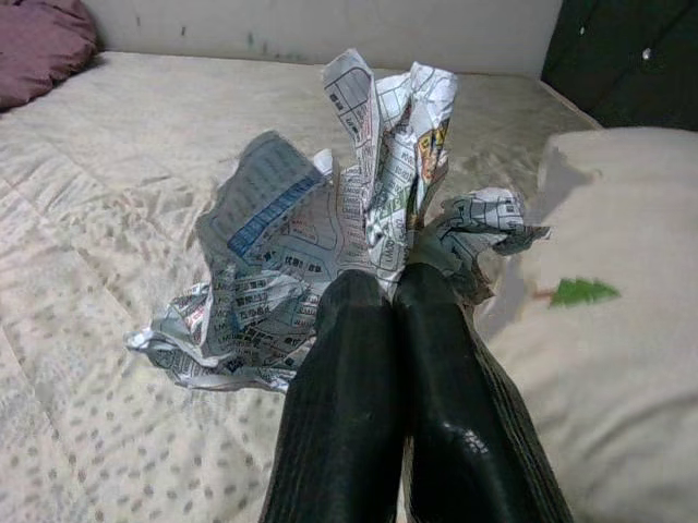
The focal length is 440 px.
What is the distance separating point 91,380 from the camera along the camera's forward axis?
37.2 cm

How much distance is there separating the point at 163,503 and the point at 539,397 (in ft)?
0.842

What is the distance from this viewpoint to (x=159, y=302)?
450 mm

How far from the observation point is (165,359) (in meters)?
0.129

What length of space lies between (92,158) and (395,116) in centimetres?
73.6

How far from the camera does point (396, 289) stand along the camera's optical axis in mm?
94

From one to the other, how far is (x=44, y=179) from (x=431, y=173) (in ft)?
2.358

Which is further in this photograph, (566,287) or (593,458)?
(566,287)

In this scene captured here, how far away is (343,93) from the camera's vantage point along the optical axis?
4.70 inches

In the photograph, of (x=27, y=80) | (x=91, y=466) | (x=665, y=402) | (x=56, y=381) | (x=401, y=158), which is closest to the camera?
(x=401, y=158)

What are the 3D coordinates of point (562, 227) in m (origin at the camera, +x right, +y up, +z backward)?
(0.195, 0.029, -0.404)

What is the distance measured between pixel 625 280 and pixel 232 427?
1.020 feet

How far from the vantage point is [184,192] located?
2.067ft

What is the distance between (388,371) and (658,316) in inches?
11.43

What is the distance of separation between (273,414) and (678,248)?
1.091 feet

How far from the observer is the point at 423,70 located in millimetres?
102

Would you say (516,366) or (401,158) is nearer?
(401,158)

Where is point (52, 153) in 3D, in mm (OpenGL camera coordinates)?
(-474, 170, -707)

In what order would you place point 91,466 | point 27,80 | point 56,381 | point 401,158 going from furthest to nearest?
point 27,80, point 56,381, point 91,466, point 401,158

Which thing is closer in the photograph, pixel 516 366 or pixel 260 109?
pixel 516 366

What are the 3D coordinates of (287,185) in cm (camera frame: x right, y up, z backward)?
(-1.4, 1.7, -10.3)

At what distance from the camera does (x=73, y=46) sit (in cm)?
101.4

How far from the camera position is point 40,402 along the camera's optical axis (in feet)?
1.162
